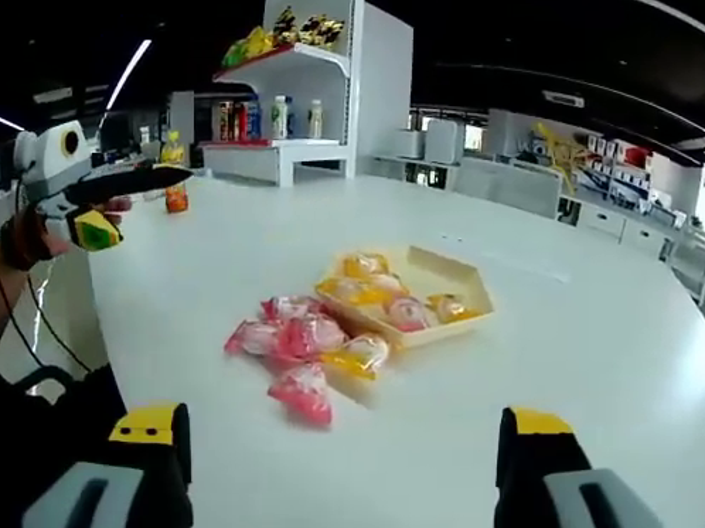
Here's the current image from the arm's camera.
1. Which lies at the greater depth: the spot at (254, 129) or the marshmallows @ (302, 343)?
The spot at (254, 129).
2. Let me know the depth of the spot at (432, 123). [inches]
Roughly 92.5 in.
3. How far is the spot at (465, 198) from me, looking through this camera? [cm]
Roughly 104.1 cm.
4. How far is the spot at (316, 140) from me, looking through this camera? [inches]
Roughly 41.7 in.
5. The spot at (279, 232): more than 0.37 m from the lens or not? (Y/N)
Y.
